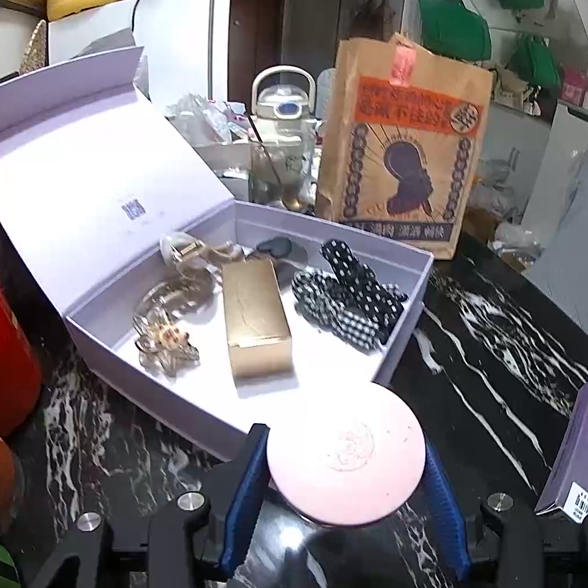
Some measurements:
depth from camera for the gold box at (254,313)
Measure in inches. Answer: ~9.9 inches
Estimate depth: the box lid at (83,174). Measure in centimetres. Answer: ~23.5 centimetres
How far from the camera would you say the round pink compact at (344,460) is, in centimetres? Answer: ~10.2 centimetres
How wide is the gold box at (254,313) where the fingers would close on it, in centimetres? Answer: ~4.3 centimetres
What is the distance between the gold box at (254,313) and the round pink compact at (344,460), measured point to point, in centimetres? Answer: ~17.2 centimetres
